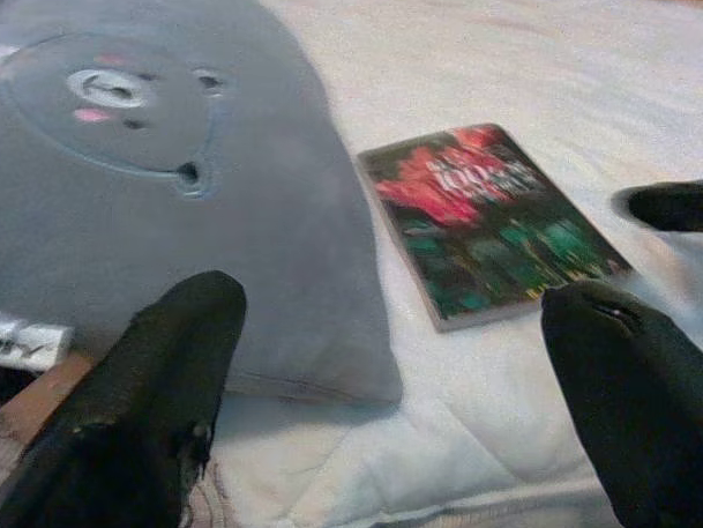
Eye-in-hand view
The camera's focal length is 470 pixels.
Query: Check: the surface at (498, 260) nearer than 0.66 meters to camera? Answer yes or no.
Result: yes
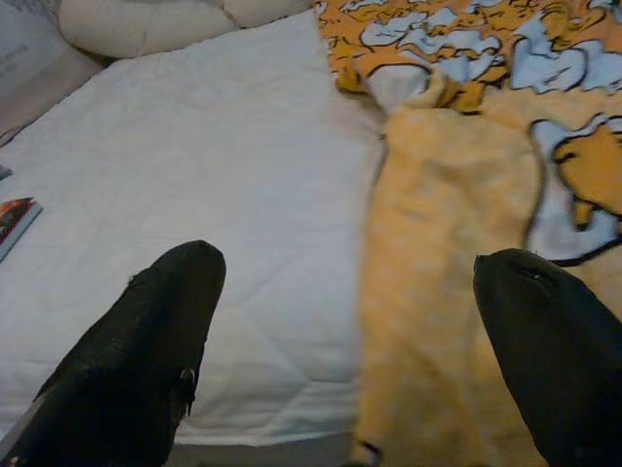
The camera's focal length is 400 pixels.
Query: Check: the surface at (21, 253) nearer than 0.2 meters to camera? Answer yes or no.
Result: no
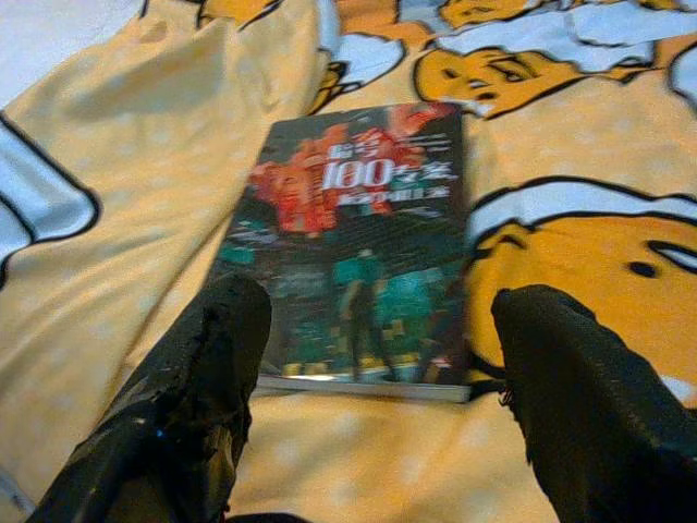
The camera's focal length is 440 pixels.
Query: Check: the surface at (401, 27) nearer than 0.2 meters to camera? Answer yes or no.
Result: no
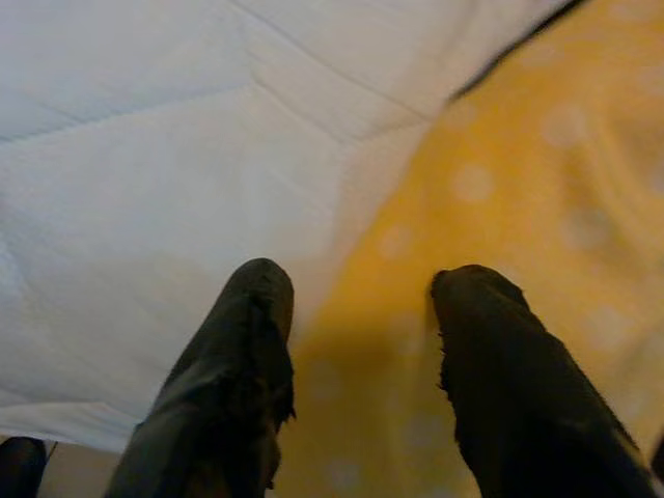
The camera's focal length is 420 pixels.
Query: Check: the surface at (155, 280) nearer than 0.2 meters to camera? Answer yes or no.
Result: yes
